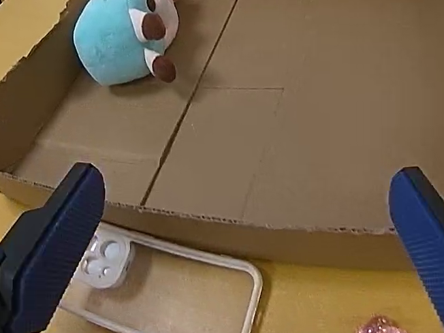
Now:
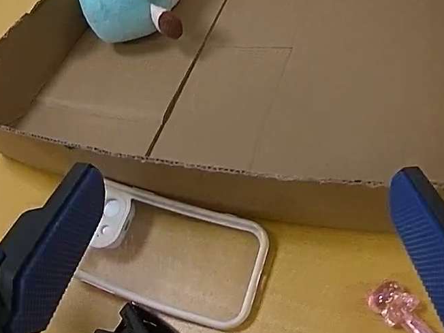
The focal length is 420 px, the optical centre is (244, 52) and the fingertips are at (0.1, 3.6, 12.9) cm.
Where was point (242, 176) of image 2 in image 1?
[234, 225]
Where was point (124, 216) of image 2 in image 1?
[124, 257]
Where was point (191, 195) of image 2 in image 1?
[187, 238]
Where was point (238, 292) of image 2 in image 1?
[235, 328]
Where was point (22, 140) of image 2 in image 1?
[23, 187]
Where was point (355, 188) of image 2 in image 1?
[341, 234]
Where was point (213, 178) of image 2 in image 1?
[207, 226]
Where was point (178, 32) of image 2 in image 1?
[171, 76]
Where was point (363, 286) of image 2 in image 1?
[354, 320]
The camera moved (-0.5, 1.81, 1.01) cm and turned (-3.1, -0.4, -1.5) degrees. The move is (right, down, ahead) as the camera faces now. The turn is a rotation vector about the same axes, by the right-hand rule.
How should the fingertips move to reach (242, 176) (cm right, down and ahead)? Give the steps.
Same point in image 1: (234, 225)
Lens distortion: too large to triangulate
Estimated depth ≈ 20.5 cm
Right of the camera = (x − centre x) × depth / focal length = (242 − 244) × 20.5 / 420 = -0.1 cm
Down from the camera = (y − centre y) × depth / focal length = (176 − 52) × 20.5 / 420 = 6.1 cm
Offset = (right, down, depth) − fingertips = (-0.1, 6.1, 20.5) − (0.1, 3.6, 12.9) = (-0.2, 2.5, 7.6) cm
Would the fingertips close on that exact spot? no
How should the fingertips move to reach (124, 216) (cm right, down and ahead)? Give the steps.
Same point in image 1: (124, 257)
Lens distortion: too large to triangulate
Estimated depth ≈ 26.8 cm
Right of the camera ≈ -8.4 cm
Down from the camera ≈ 11.4 cm
Offset = (right, down, depth) − fingertips = (-8.4, 11.4, 26.8) − (0.1, 3.6, 12.9) = (-8.5, 7.8, 13.9) cm
Would the fingertips close on that exact spot? no
